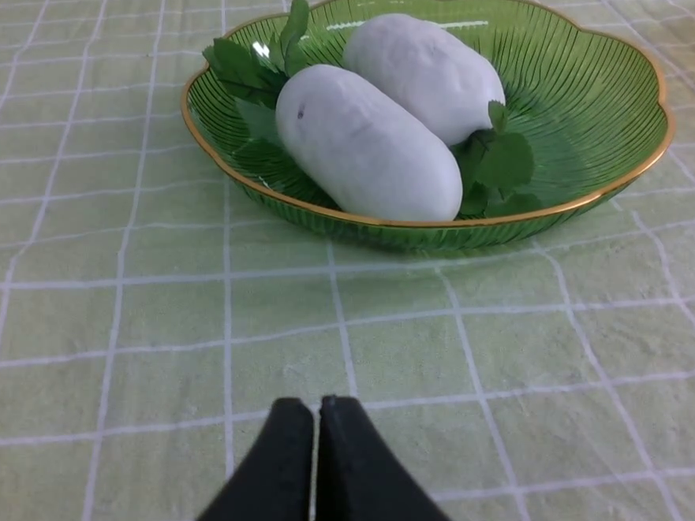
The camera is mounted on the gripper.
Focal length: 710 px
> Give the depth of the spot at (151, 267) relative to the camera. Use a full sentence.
The depth of the spot at (151, 267) is 32.2 centimeters.
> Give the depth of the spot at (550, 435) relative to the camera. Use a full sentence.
The depth of the spot at (550, 435) is 25.9 centimeters.
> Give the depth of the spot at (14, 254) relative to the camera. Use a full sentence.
The depth of the spot at (14, 254) is 32.7 centimeters.
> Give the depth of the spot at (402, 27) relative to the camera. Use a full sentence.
The depth of the spot at (402, 27) is 40.0 centimeters.
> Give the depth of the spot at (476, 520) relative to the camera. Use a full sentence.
The depth of the spot at (476, 520) is 23.4 centimeters.
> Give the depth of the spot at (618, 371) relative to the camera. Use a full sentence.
The depth of the spot at (618, 371) is 28.2 centimeters.
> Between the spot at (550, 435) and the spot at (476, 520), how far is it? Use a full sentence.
The distance from the spot at (476, 520) to the spot at (550, 435) is 4.5 centimeters.
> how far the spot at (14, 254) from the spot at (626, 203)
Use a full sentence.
The real-world distance between the spot at (14, 254) and the spot at (626, 203) is approximately 29.6 centimeters.
